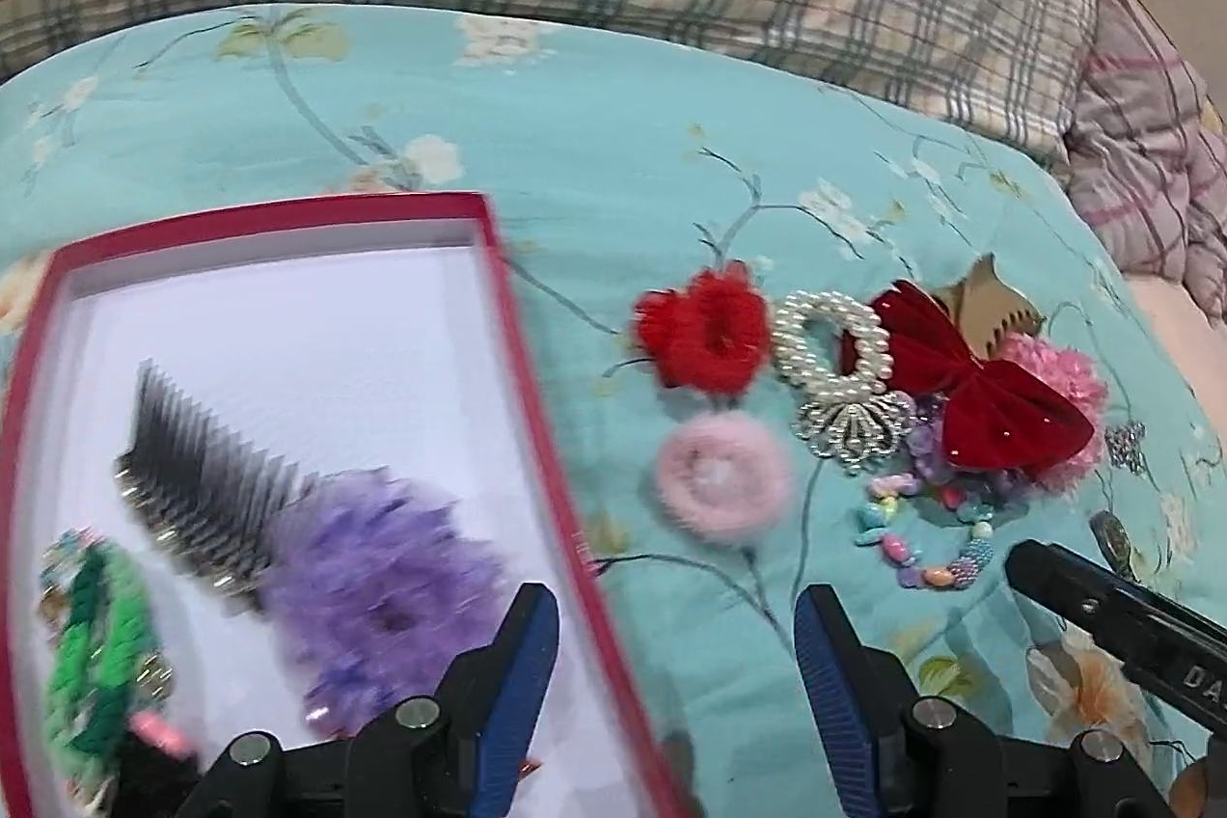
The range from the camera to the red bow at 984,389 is 9.6 in.
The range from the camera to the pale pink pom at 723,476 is 8.0 in.
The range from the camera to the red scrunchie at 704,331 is 9.3 in.
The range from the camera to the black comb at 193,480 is 5.6 in.
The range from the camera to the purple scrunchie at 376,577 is 5.2 in.
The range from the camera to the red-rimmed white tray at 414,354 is 8.4 in.
